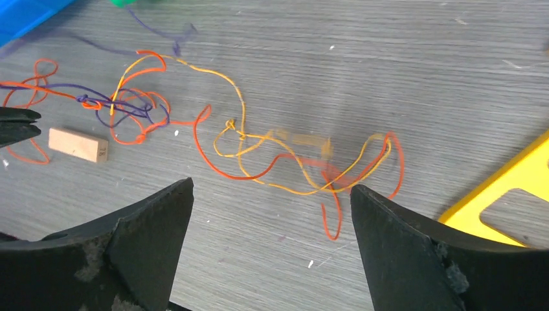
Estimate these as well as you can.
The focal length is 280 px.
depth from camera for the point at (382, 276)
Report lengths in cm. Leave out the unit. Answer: 10.5
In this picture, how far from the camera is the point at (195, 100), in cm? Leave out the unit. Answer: 28.0
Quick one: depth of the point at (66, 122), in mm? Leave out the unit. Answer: 335
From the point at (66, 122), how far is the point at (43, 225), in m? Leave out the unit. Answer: 0.146
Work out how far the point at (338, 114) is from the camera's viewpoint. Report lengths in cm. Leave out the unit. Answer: 24.0
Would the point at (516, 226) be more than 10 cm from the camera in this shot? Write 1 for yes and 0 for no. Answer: 1
